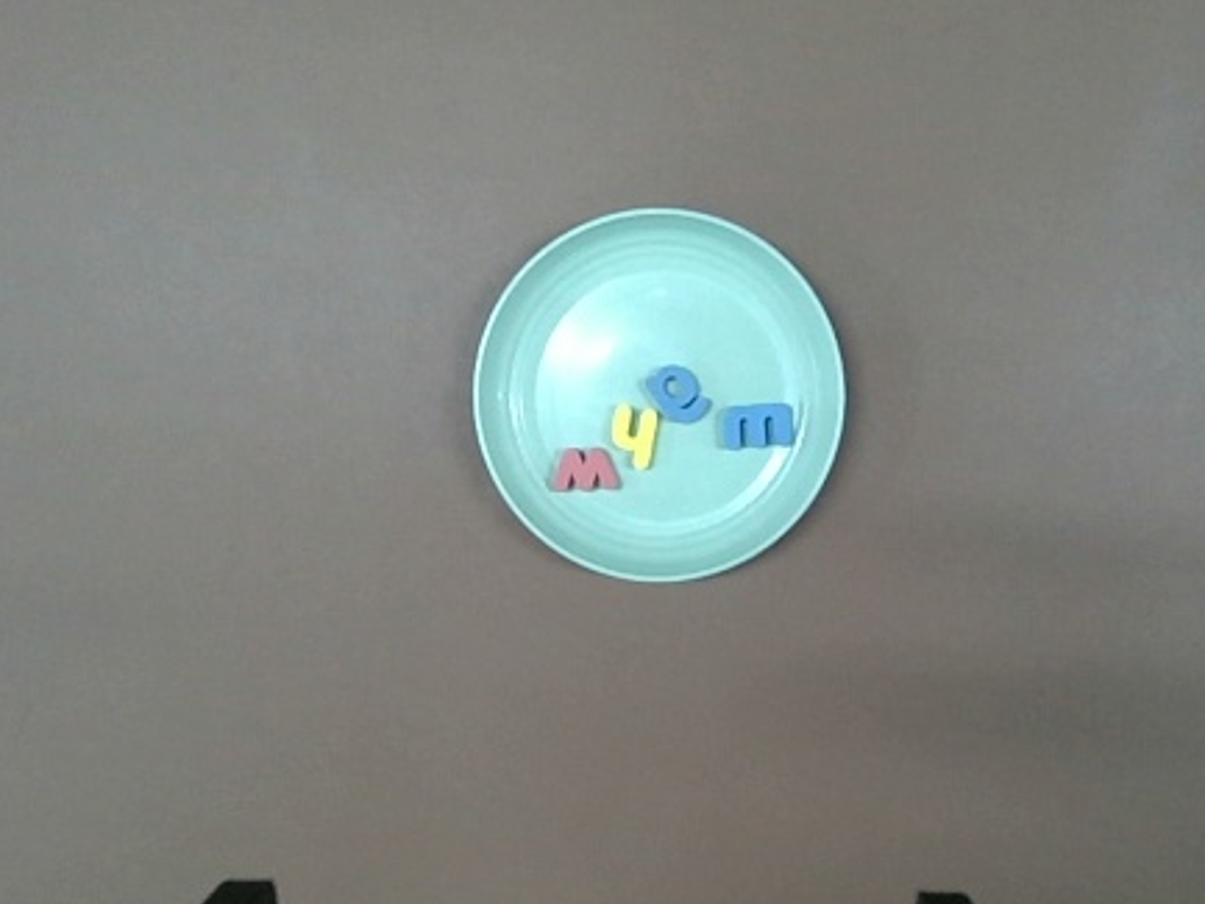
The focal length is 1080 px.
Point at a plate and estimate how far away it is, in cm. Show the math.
Pixel: (660, 399)
Endpoints: (474, 394), (844, 394)
Span in pixels = 844 - 474 = 370 px
Real span ≈ 20.0 cm
Distance = focal length * real span / span in pixels = 1080 * 20.0 / 370 = 58.4 cm
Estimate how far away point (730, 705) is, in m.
0.629
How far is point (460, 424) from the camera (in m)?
0.610
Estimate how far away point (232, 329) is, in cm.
60.5
